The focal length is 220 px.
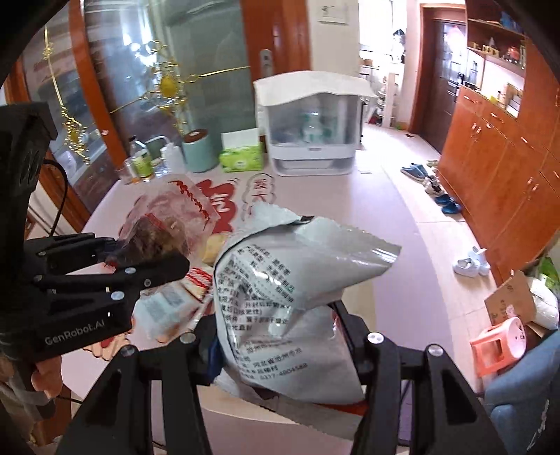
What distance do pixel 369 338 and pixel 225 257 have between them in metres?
0.071

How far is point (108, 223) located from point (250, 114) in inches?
25.25

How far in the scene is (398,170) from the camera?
1810mm

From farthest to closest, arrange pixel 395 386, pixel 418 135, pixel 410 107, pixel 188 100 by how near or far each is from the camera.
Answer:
pixel 418 135
pixel 410 107
pixel 188 100
pixel 395 386

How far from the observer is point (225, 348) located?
0.079 meters

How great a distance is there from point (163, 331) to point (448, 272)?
1571mm

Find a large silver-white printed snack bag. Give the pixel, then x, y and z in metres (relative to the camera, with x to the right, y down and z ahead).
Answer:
[287, 291], at (0.002, 0.018, 0.076)

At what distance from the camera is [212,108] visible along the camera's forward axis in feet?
2.017

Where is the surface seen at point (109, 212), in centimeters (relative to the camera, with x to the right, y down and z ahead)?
(-66.1, -11.0, 62.6)

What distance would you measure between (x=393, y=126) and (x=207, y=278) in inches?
130.47

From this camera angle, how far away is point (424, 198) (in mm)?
1548

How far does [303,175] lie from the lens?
2.022ft

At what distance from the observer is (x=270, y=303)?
0.080m

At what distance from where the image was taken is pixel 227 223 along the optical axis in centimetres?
52.2

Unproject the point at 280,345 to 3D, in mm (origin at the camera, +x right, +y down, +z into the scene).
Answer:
(0, 38, 71)

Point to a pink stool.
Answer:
[501,340]

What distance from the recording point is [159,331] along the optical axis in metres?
0.319

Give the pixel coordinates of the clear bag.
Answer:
(168, 228)

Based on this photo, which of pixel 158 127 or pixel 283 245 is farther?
pixel 158 127

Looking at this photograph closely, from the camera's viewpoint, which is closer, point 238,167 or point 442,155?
point 238,167
